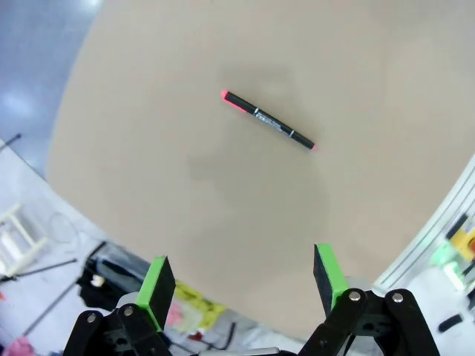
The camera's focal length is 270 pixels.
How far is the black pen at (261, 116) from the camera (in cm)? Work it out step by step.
Actual size ~ 13.4 cm
Endpoints: (222, 93), (315, 147)
Apparent size = sqrt((315 - 222)**2 + (147 - 93)**2) = 108 px
Distance from the camera = focal length * actual size / apparent size = 270 * 13.4 / 108 = 33.5 cm
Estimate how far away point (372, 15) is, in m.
0.264
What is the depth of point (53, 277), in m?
1.928
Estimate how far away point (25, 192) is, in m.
1.651
